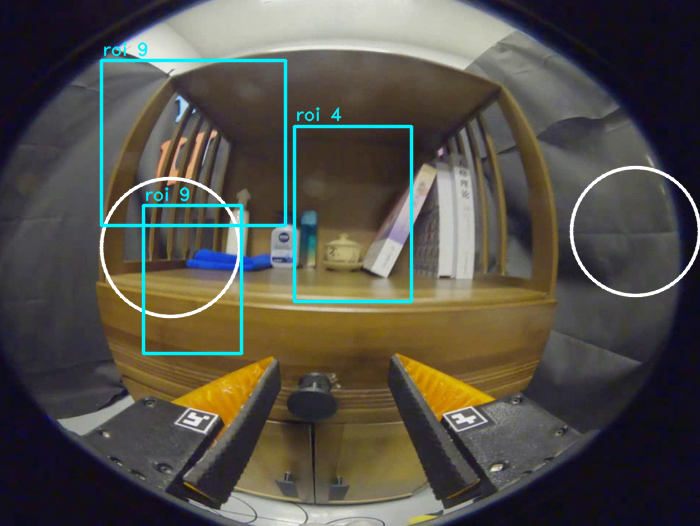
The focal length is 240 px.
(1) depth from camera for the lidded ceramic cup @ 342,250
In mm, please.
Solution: 451 millimeters
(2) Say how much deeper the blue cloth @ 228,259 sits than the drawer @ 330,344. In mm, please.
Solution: 198 millimeters
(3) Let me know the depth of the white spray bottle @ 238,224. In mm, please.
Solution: 465 millimeters
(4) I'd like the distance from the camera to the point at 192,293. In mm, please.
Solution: 172 millimeters
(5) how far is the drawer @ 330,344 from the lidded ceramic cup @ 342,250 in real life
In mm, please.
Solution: 292 millimeters
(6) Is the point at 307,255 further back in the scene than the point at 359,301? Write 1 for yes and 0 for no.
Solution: 1
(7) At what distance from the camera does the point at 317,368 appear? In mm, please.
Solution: 177 millimeters
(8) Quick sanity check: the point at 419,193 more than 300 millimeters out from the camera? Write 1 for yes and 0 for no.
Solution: 1
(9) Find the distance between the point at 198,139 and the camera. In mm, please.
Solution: 351 millimeters
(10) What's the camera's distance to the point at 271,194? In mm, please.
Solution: 513 millimeters
